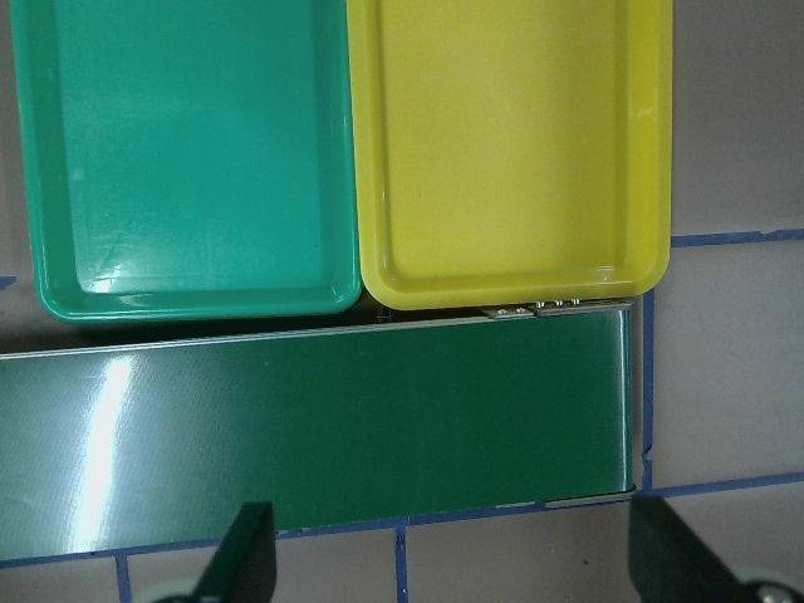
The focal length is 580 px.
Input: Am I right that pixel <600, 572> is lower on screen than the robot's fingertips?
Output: Yes
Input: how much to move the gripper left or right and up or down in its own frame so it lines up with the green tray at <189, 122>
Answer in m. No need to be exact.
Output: Left by 0.18 m; up by 0.17 m
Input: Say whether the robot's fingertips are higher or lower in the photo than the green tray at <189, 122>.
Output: Lower
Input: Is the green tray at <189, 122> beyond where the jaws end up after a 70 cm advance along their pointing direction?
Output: No
